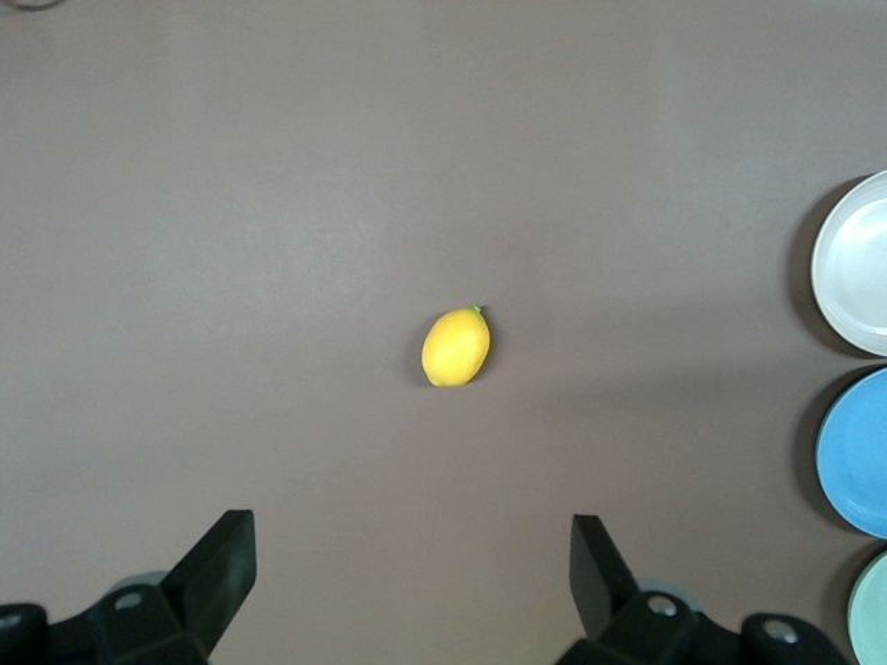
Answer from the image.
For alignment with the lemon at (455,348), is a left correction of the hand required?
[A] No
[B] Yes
[A] No
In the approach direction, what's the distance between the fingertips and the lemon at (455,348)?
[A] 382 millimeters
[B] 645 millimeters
[A] 382 millimeters
